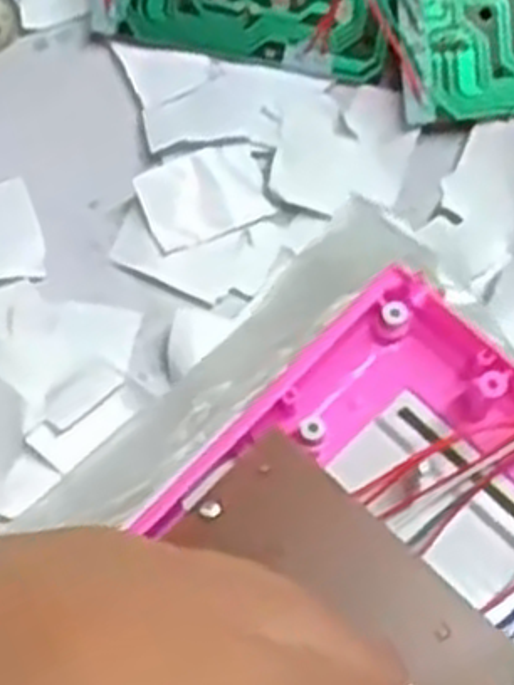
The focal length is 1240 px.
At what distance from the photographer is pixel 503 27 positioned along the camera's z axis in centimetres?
31.4

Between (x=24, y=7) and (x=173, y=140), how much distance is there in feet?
0.185

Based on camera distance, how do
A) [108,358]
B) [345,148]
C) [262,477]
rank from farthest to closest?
[345,148] → [108,358] → [262,477]

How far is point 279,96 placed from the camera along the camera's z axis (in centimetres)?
32.2

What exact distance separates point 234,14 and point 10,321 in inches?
3.84

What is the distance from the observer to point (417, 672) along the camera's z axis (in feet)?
0.737

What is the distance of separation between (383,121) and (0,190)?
0.097 metres

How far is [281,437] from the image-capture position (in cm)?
24.4

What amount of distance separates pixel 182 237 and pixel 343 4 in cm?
7.2

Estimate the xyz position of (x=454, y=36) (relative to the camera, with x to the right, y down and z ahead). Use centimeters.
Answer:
(4.8, -7.3, 31.5)

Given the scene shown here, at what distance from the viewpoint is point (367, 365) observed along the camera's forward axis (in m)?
0.252

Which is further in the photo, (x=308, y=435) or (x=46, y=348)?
(x=46, y=348)

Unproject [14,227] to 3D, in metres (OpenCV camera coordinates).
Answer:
(-0.059, -0.028, 0.308)

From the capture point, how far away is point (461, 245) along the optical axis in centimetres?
30.6

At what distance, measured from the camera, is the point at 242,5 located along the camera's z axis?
1.067ft

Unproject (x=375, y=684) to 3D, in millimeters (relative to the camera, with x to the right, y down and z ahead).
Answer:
(17, 49, 175)

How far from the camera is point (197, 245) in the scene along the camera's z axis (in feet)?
1.002

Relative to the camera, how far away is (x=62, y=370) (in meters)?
0.287

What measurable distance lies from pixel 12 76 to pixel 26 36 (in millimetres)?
11

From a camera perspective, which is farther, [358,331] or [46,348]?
[46,348]

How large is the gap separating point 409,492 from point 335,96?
0.123 meters

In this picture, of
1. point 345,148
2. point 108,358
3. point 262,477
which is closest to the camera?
point 262,477

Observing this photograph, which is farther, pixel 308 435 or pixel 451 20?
pixel 451 20
